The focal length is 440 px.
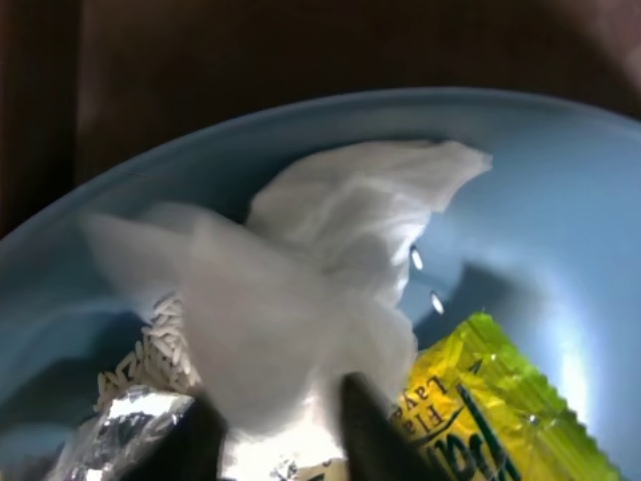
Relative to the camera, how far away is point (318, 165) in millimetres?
81

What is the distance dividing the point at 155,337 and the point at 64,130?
0.178 feet

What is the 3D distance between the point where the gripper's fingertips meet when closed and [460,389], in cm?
4.7

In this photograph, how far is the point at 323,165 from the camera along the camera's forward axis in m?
0.081

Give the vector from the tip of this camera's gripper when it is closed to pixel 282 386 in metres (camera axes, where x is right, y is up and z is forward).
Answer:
(0.002, 0.006, -0.012)

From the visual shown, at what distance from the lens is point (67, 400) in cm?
10.1

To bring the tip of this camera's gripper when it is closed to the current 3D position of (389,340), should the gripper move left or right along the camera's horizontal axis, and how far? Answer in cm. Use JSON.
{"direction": "right", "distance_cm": 2.4}

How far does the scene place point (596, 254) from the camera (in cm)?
10.1

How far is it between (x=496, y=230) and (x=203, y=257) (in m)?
0.069

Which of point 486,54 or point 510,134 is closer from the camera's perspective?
point 510,134

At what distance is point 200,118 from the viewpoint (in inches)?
3.94

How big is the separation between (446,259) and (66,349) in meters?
0.094

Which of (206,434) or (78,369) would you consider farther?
(78,369)

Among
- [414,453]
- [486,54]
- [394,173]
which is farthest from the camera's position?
[486,54]

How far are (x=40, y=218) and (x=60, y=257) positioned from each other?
1.2cm

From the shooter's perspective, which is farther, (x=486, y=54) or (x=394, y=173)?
(x=486, y=54)

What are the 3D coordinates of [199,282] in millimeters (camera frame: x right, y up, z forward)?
(-23, -8, 80)

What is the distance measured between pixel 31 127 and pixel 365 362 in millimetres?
91

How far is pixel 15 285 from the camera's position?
61 mm

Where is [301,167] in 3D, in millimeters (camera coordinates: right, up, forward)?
(-4, 13, 81)

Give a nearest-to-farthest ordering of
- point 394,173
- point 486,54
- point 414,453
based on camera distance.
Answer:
point 414,453
point 394,173
point 486,54

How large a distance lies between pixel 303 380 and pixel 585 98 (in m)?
0.101

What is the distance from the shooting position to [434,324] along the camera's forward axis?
0.122m

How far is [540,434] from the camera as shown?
0.104 metres

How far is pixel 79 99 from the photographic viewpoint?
0.307 feet

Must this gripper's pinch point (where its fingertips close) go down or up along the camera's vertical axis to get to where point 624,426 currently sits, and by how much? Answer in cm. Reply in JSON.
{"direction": "down", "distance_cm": 1.8}

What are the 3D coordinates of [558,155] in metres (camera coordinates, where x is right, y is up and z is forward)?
(0.040, 0.014, 0.076)
